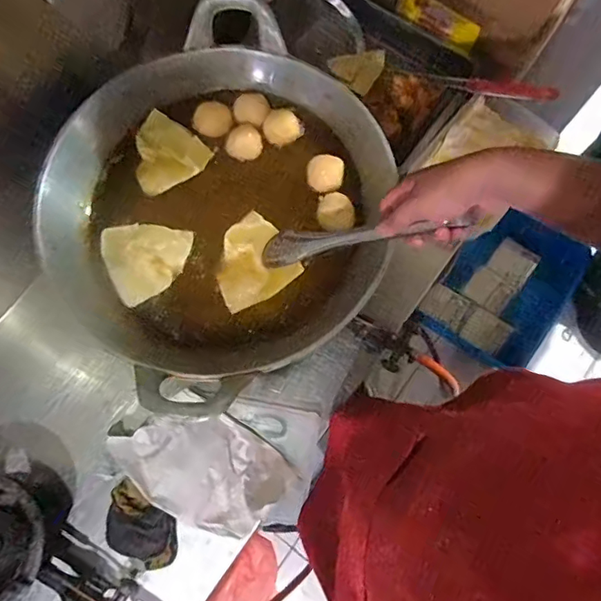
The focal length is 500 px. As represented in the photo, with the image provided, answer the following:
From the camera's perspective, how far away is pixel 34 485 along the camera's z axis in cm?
78.9

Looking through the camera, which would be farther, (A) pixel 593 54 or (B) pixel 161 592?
(A) pixel 593 54

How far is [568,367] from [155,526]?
51.09 inches

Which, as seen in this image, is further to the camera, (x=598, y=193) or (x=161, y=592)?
(x=161, y=592)

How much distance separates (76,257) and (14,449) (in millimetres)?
372

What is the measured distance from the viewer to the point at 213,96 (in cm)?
73.4

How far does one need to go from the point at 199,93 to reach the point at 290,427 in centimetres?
53.1

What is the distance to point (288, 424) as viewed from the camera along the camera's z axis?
80.8 centimetres

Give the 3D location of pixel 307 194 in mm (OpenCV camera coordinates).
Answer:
(10, -148, 696)

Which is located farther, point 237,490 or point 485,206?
point 237,490

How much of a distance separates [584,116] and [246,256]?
1.660 metres

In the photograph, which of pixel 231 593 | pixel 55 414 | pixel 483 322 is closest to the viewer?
pixel 55 414

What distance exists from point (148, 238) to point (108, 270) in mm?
68

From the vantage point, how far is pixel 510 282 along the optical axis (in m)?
1.525

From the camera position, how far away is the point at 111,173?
70.6cm

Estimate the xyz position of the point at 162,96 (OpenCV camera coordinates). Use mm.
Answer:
(-200, -296, 723)

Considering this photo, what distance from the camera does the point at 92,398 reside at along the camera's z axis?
854 mm

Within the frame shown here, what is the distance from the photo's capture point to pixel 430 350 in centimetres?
147.5

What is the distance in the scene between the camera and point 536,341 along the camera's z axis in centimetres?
149.6

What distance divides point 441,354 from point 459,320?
112 mm

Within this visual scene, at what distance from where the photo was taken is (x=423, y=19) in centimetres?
92.9

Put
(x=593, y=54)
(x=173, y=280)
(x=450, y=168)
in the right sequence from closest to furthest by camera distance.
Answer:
(x=450, y=168)
(x=173, y=280)
(x=593, y=54)

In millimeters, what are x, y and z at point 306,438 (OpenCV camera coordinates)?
(9, 222, 802)
